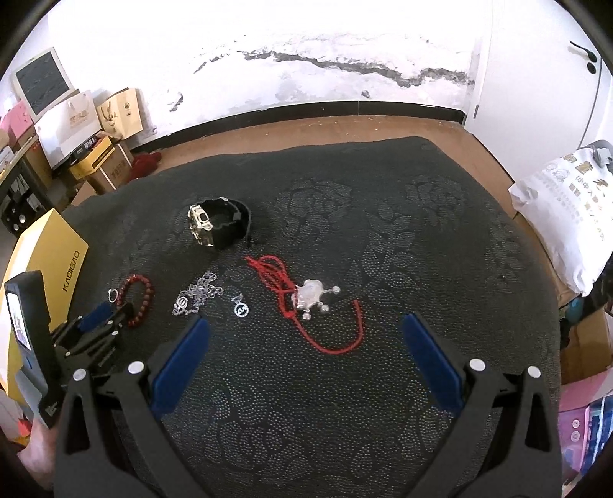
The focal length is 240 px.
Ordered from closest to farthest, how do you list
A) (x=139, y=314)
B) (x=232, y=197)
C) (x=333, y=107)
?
(x=139, y=314), (x=232, y=197), (x=333, y=107)

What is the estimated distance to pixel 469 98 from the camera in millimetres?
1073

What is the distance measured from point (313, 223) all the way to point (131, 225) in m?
0.294

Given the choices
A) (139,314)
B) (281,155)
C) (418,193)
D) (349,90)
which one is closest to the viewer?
(139,314)

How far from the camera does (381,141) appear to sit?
1.165ft

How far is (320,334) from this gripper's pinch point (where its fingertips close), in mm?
72

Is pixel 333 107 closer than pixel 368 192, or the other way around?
pixel 368 192

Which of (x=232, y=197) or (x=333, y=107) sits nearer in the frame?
(x=232, y=197)

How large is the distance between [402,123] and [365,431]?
1571mm

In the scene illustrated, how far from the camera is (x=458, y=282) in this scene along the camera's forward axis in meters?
0.202

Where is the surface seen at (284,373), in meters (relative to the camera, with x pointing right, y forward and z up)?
(-0.019, 0.175, -0.101)

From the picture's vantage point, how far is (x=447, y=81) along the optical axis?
3.413 ft

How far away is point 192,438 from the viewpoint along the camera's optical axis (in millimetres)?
140

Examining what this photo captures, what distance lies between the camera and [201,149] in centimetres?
128.5

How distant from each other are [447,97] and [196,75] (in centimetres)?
164.6

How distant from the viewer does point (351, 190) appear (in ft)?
0.941

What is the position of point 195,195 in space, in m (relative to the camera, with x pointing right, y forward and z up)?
(-0.166, 0.314, 0.083)

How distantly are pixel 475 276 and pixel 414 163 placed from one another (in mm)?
196

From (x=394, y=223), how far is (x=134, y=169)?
1.619 metres

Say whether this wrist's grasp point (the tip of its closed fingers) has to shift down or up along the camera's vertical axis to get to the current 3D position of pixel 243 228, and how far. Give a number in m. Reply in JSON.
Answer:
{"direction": "up", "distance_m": 0.061}

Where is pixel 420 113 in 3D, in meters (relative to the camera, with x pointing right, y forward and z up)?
(0.773, 1.272, 0.944)

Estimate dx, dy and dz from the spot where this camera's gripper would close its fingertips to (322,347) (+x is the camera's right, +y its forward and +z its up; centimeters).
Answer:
(1.1, 5.1, -4.2)

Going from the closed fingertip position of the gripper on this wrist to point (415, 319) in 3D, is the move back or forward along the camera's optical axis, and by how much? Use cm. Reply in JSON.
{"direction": "back", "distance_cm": 3.2}

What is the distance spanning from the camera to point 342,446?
0.135m

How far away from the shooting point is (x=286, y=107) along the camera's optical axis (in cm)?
127.3

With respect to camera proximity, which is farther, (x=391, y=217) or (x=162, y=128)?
(x=162, y=128)

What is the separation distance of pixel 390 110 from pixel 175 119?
57.35 inches
